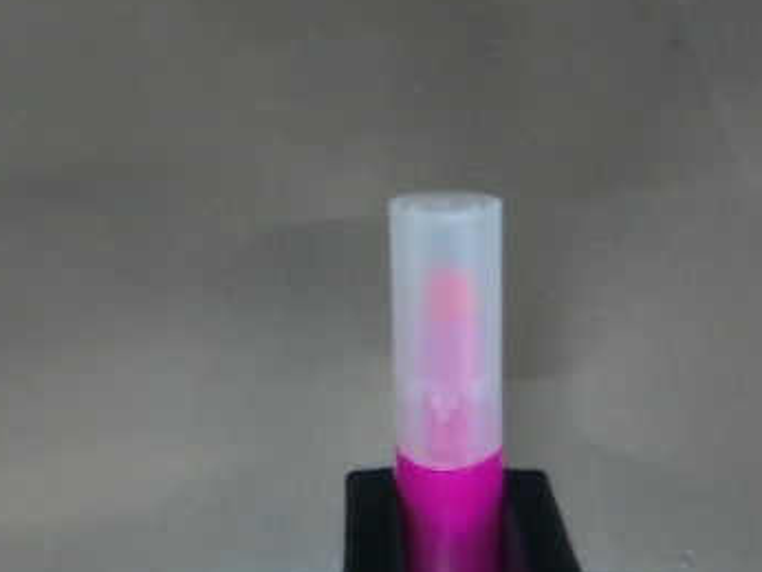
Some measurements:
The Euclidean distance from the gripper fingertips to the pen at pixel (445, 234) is 51 mm.
